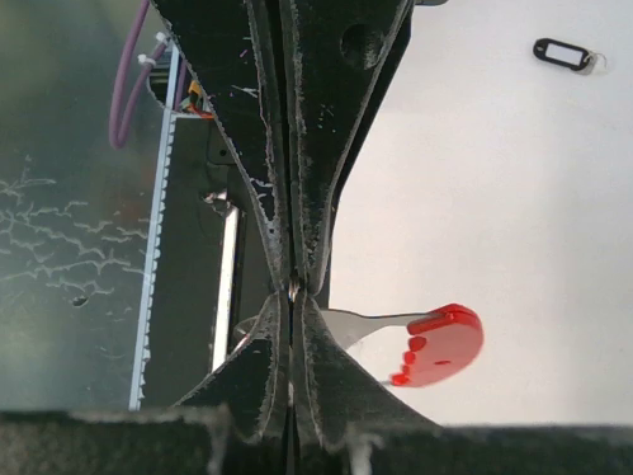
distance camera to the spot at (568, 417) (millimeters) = 423
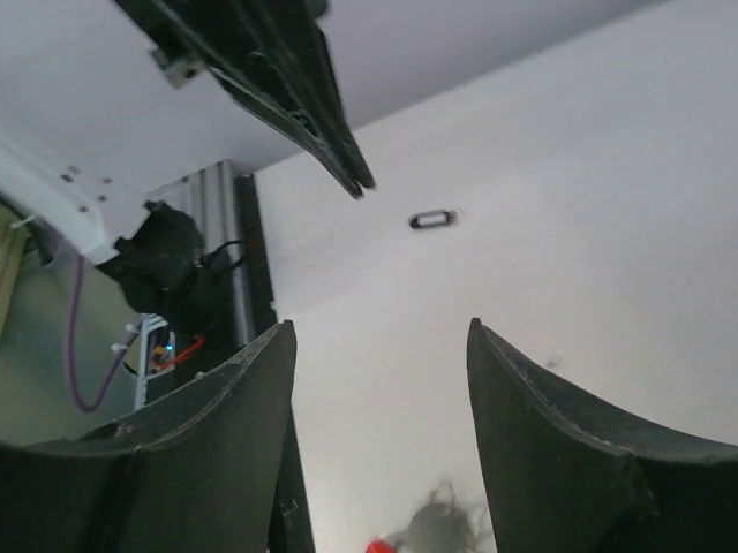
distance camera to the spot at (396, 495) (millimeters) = 385
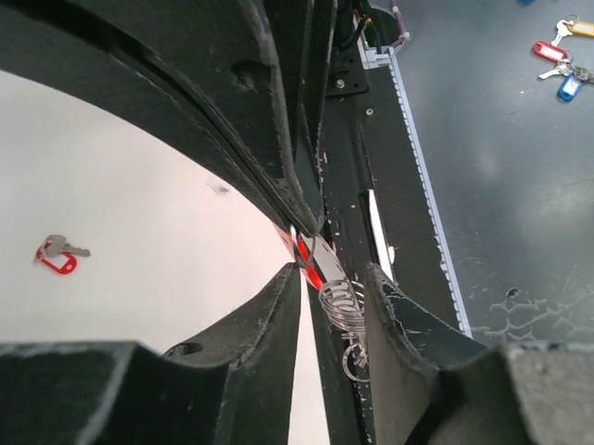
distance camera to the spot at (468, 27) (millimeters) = 543
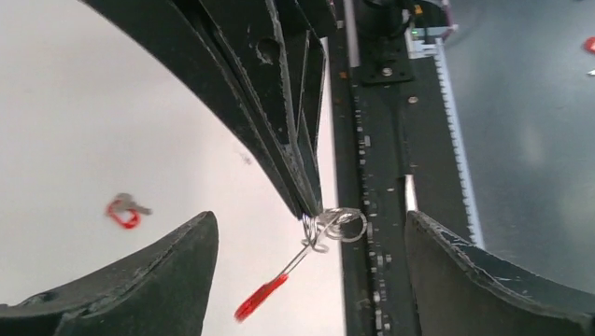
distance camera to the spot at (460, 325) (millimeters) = 91
